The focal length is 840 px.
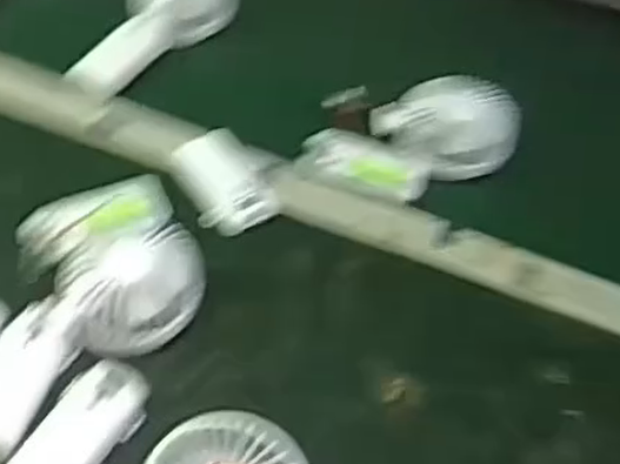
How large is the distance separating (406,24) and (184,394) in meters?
0.32

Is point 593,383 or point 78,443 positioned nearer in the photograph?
point 78,443

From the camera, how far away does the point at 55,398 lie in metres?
0.52

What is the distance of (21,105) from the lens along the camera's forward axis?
2.299 feet

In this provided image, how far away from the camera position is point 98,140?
2.241 ft

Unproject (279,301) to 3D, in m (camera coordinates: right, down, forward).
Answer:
(-0.021, 0.047, 0.581)

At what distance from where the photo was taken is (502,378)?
563 mm

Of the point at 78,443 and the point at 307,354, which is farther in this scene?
the point at 307,354

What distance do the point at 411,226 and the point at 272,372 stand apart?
0.17 m

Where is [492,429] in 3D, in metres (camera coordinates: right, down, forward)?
(0.115, 0.125, 0.558)

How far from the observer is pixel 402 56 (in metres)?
0.64

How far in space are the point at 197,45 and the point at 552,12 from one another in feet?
1.21

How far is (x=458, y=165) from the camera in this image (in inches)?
28.85

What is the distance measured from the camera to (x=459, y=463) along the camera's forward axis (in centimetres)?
56.4

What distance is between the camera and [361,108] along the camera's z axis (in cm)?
71.7

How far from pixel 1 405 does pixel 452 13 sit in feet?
1.32

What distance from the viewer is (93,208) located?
603 millimetres

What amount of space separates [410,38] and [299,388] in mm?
275

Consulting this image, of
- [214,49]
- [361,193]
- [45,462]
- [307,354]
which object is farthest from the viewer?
[214,49]

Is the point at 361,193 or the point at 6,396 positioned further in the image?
the point at 361,193

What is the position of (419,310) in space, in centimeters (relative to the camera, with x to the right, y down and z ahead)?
(7.6, 5.5, 60.5)

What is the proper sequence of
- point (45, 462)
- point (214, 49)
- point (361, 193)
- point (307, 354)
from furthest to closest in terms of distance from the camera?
point (214, 49) > point (361, 193) > point (307, 354) > point (45, 462)

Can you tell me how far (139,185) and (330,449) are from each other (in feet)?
0.81
